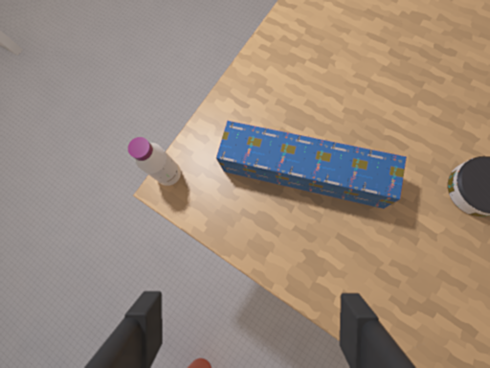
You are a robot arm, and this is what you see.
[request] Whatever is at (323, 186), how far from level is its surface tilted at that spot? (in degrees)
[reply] roughly 89 degrees
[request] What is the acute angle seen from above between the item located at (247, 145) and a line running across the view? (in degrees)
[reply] roughly 15 degrees
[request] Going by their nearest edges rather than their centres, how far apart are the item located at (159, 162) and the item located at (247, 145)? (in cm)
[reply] roughly 7.3 cm
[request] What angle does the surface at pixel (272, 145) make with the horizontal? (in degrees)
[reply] roughly 0 degrees
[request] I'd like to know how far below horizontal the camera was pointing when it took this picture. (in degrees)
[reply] roughly 74 degrees
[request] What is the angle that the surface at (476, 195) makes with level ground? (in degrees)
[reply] roughly 0 degrees
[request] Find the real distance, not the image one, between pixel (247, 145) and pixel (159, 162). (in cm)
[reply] roughly 12.8 cm
